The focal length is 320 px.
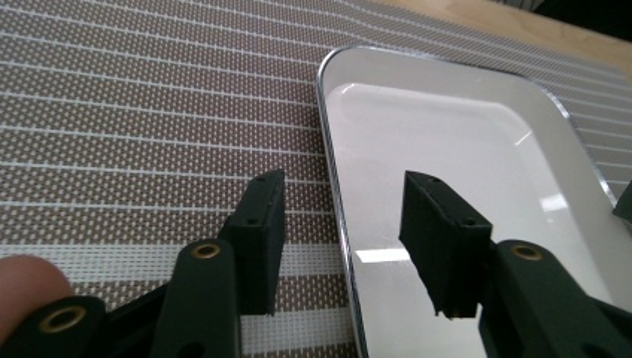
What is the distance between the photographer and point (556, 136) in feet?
0.65

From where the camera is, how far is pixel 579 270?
16.5 cm

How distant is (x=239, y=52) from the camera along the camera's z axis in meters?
0.16

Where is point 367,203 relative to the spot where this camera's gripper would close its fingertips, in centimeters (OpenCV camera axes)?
(1.3, 0.5, 3.2)

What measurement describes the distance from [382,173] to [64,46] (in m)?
0.15

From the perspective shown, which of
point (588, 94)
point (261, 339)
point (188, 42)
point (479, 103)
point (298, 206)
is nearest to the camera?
point (261, 339)

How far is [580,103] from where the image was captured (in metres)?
0.26

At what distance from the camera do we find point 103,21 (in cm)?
14.5

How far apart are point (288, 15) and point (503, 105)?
0.15 metres

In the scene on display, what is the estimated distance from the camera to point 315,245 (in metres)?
0.12

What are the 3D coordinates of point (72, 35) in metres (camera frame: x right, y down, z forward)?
(-0.104, -0.061, 0.137)

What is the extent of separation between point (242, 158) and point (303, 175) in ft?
0.09

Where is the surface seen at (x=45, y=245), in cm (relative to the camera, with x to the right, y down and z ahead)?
(-8.5, 2.1, 10.1)

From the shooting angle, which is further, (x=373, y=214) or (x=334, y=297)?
(x=373, y=214)

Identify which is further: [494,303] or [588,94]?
[588,94]

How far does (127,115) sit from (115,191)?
0.03 m

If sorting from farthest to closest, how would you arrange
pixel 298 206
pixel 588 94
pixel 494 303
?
1. pixel 588 94
2. pixel 298 206
3. pixel 494 303

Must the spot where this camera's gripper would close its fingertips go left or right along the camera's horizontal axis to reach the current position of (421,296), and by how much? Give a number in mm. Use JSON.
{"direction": "right", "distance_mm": 31}

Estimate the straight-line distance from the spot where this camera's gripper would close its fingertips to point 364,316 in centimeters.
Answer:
4.3

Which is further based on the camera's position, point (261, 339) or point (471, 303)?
point (261, 339)

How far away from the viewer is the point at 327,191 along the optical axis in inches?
5.58

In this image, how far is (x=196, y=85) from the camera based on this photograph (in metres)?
0.15

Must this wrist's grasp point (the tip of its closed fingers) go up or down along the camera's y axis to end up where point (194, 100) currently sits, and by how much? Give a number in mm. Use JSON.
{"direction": "up", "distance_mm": 41}

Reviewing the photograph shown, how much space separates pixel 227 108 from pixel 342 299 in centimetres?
9.5

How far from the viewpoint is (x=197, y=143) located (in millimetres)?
134

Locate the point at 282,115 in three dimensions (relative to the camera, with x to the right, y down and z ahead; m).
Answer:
(-0.015, -0.030, 0.155)

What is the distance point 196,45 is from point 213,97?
1.26 inches
